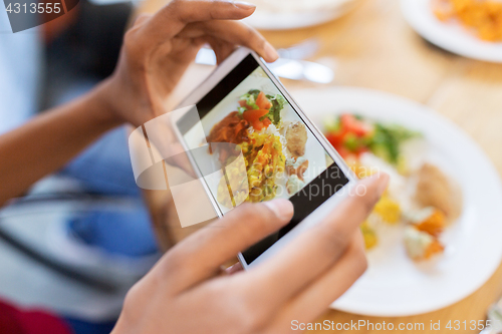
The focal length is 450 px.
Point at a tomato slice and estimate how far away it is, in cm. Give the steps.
Location: (354, 124)
Opposite edges: (340, 117), (368, 131)
Size in pixels = sqrt((368 - 340)**2 + (131 - 117)**2) = 31 px
Real size ~ 3.8 cm
Distance from the camera = focal length * real size / size in pixels = 450 * 3.8 / 31 = 55.2 cm
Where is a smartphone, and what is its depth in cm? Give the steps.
Location: (257, 137)
Opposite edges: (213, 73), (313, 224)
Size in pixels = sqrt((313 - 213)**2 + (224 - 73)**2) = 181 px
Real size ~ 11.3 cm
Distance from the camera = focal length * real size / size in pixels = 450 * 11.3 / 181 = 28.1 cm
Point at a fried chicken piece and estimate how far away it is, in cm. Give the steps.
Location: (438, 192)
Opposite edges: (420, 169), (458, 216)
Size in pixels = sqrt((458 - 420)**2 + (216 - 169)**2) = 60 px
Real size ~ 6.4 cm
Distance from the camera = focal length * real size / size in pixels = 450 * 6.4 / 60 = 48.0 cm
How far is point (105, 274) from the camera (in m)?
0.542
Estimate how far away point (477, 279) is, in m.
0.393
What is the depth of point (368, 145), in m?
0.550
